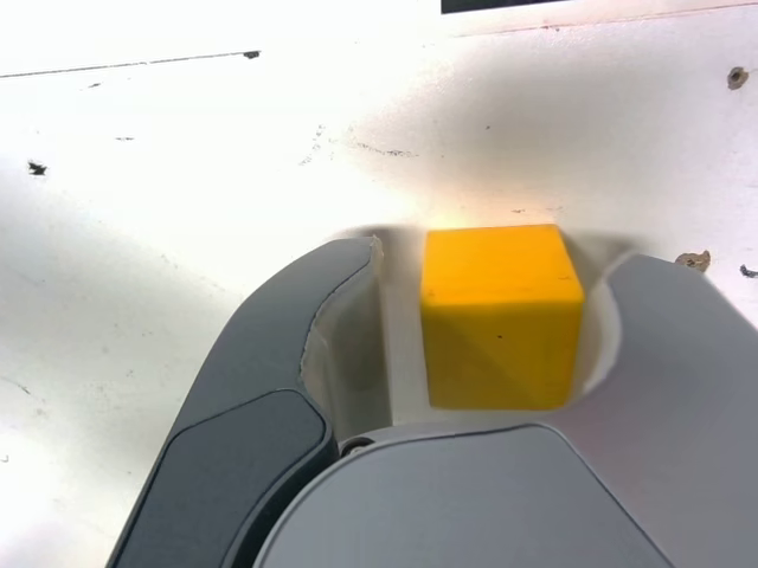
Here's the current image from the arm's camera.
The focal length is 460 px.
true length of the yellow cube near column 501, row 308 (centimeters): 5.4
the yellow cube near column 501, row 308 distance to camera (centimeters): 11.1
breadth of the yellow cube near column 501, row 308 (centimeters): 3.7
